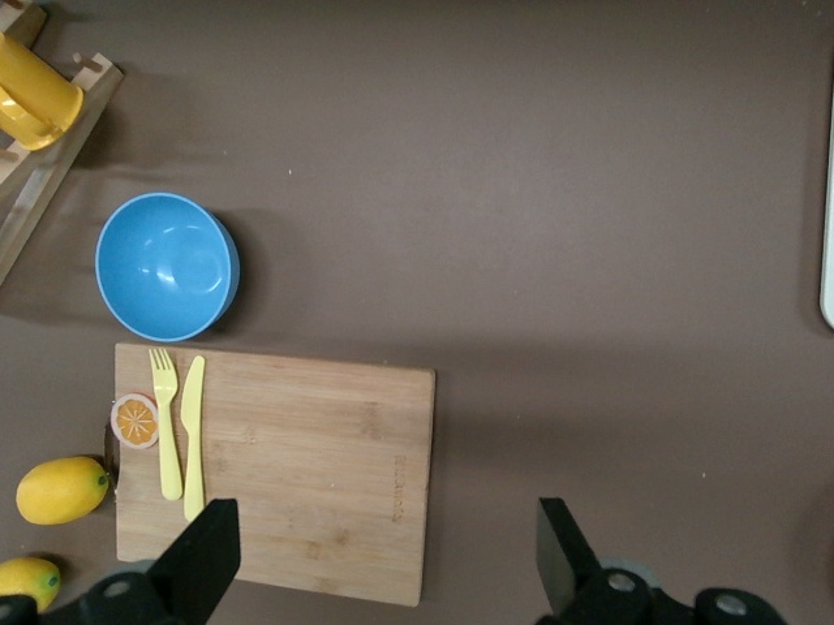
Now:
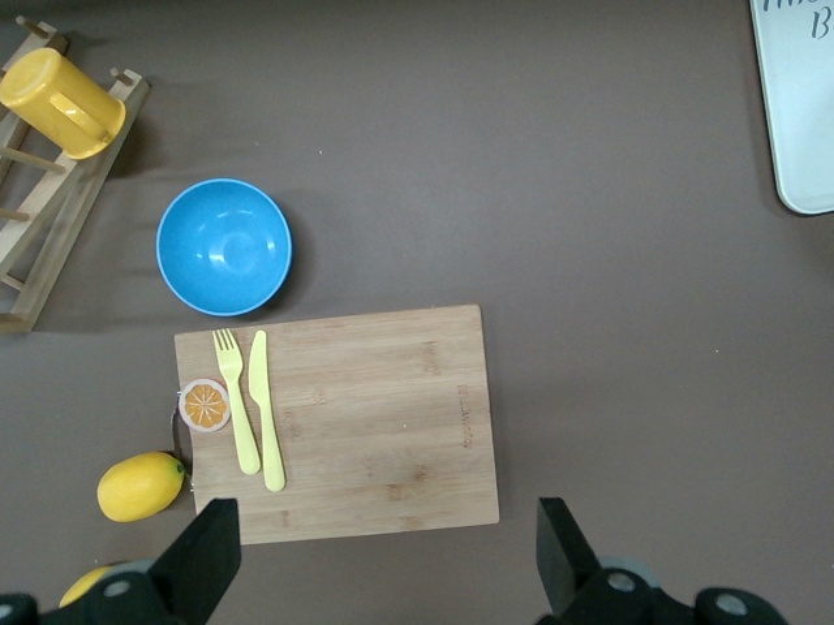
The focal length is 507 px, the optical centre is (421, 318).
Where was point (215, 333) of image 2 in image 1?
[152, 352]
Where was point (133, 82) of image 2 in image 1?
[102, 69]
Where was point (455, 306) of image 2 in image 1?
[406, 369]
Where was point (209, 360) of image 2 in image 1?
[145, 375]
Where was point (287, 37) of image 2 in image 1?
[272, 36]
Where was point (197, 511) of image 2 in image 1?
[118, 522]
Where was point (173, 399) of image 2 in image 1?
[109, 407]
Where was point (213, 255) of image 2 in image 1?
[159, 271]
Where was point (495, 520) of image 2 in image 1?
[414, 603]
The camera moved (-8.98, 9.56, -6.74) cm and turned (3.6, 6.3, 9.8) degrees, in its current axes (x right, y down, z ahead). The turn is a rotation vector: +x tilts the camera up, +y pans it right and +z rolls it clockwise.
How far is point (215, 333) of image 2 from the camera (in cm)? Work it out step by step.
In image 1: (152, 352)
Lens distortion: small
Corrected for the turn = (152, 352) rotated by (-3.6, -6.3, -9.8) degrees = (87, 441)
Shift in x = 87 − 215 = -128 px
Pixels from centre = 87 − 421 = -334 px
Depth = (focal length × move right − pixels from centre × move ahead) / shift = (507 × (-8.98) − (-334) × (-6.74)) / (-128) = (-4552.86 − 2251.16) / (-128) = -6804.02 / (-128) = 53.2 cm
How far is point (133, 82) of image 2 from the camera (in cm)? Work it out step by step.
In image 1: (102, 69)
Lens distortion: small
Corrected for the turn = (102, 69) rotated by (-3.6, -6.3, -9.8) degrees = (-10, 154)
Shift in x = -10 − 133 = -143 px
Pixels from centre = -10 − 421 = -431 px
Depth = (focal length × move right − pixels from centre × move ahead) / shift = (507 × (-8.98) − (-431) × (-6.74)) / (-143) = (-4552.86 − 2904.94) / (-143) = -7457.8 / (-143) = 52.2 cm
